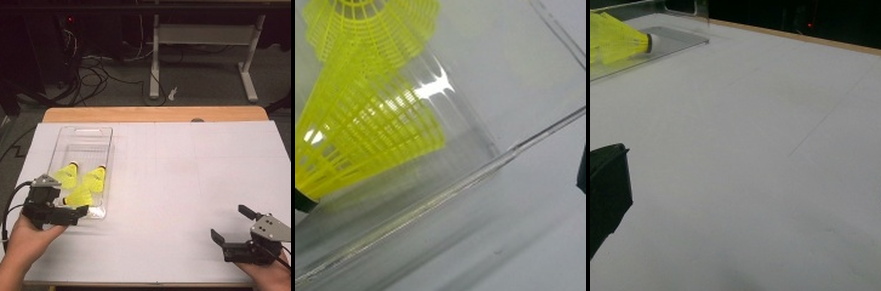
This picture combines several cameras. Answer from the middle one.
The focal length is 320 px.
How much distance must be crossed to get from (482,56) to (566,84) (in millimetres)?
58

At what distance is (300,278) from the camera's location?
5.31 inches

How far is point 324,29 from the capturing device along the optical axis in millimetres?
177

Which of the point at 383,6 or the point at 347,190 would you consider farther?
the point at 383,6

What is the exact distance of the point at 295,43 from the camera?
0.177 meters

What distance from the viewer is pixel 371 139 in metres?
0.126

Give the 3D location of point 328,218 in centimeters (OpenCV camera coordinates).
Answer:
(-5.3, 3.5, 14.8)

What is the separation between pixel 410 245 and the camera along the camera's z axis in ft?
0.507

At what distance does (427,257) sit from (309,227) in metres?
0.058

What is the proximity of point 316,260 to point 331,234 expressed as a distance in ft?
0.042

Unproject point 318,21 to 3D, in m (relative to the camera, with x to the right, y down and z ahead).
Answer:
(-0.070, -0.071, 0.178)

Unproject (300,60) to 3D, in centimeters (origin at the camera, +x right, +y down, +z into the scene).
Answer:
(-7.9, -4.8, 17.3)

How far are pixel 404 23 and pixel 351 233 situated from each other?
11.9cm

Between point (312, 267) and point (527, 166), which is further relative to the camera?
point (527, 166)

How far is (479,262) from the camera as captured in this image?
0.161m

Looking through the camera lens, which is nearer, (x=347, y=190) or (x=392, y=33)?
(x=347, y=190)

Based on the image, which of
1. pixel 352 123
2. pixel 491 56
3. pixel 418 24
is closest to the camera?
pixel 352 123

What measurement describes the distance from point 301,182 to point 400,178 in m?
0.055

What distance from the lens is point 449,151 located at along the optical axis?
178 mm

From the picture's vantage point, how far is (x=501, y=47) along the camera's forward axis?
0.715 feet

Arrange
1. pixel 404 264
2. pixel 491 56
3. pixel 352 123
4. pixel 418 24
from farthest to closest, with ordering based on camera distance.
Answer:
pixel 491 56
pixel 418 24
pixel 404 264
pixel 352 123

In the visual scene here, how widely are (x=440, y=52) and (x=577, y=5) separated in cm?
12.5

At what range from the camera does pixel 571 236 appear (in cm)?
18.0
